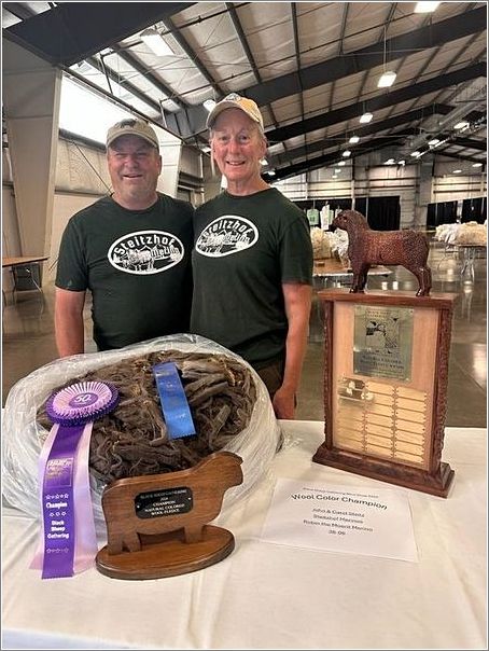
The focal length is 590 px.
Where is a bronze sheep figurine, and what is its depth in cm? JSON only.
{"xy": [383, 250], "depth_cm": 136.4}
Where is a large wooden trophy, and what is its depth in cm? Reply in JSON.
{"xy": [386, 365], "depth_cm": 135.1}
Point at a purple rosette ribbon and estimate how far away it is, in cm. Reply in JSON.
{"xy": [70, 479], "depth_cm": 107.2}
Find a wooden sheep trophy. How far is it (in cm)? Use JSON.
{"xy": [168, 521], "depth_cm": 109.5}
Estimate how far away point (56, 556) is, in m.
1.104
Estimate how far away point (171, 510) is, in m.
1.089
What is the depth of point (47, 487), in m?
1.075
